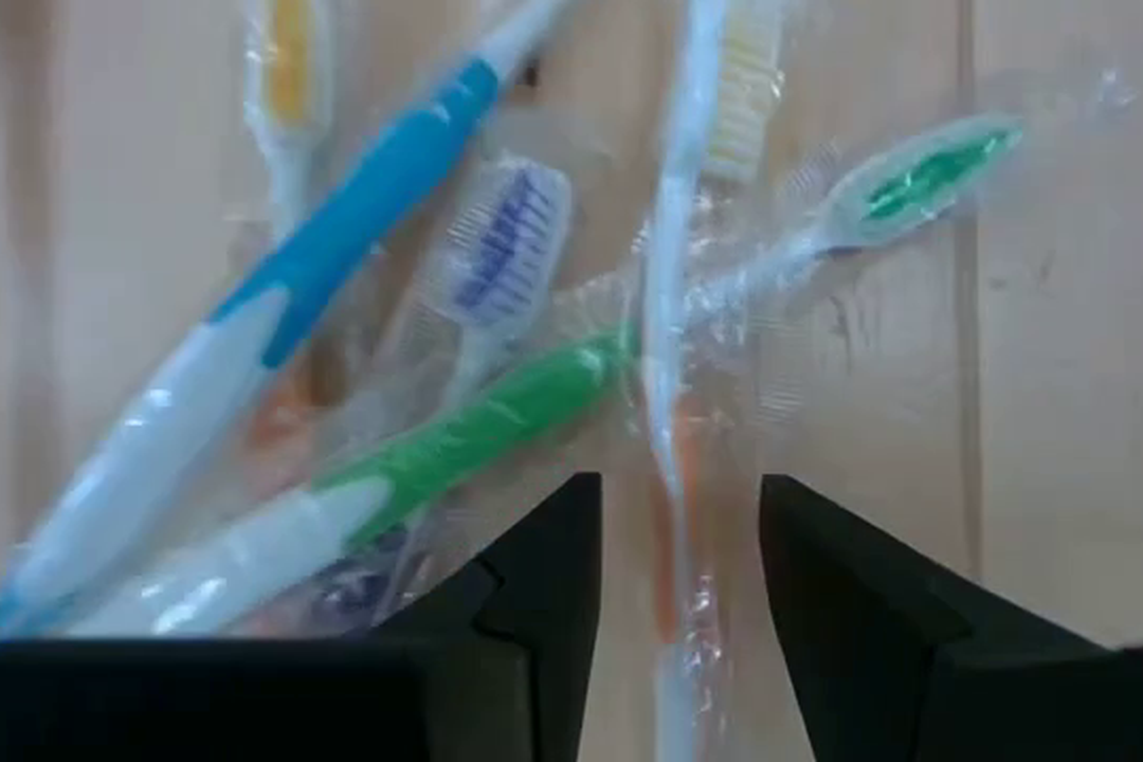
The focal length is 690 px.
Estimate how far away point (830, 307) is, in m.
0.120
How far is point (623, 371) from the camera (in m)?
0.121
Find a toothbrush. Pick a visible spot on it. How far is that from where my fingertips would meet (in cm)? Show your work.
Where the fingertips would meet: at (682, 499), depth: about 10.9 cm
Toothbrush: at (204, 390), depth: about 11.4 cm
Ahead = object depth - fingertip depth = 11.4 - 10.9 = 0.5 cm
Right of the fingertips: about -7.9 cm
Down from the fingertips: about -1.7 cm
Straight-line distance = sqrt(ahead^2 + right^2 + down^2) = sqrt(0.5^2 + (-7.9)^2 + (-1.7)^2) = 8.1 cm
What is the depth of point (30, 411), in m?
0.128
